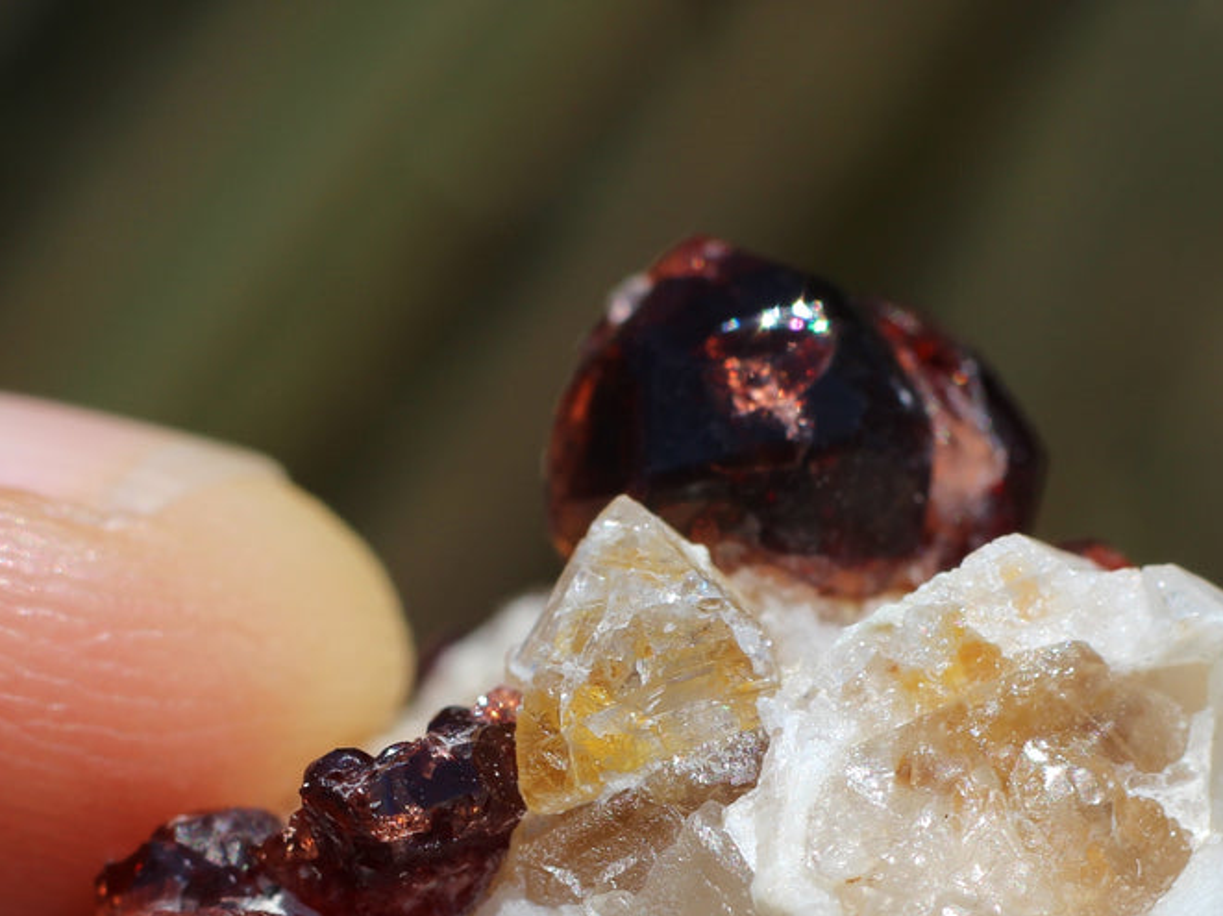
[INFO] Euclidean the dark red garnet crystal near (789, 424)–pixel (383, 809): 0.5 inches
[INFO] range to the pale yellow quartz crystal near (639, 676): 2.6 inches
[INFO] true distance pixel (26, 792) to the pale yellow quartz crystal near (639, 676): 1.0 inches
